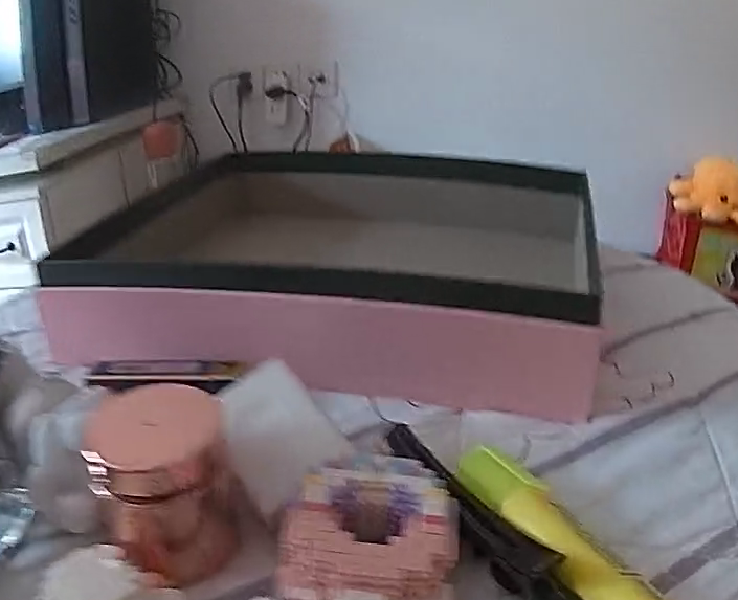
pixel column 256, row 564 camera depth (centimetres) = 20
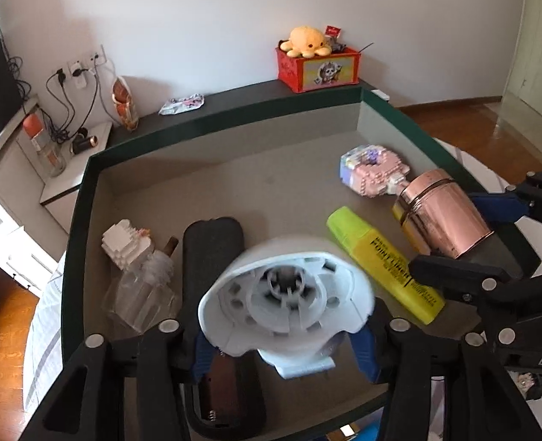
pixel column 294, row 302 camera depth (centimetres) = 9
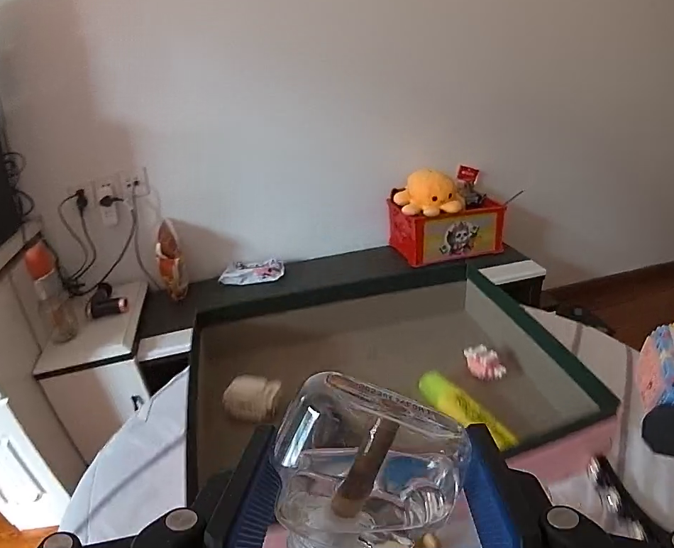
pixel column 510, row 36 camera depth (centimetres) = 130
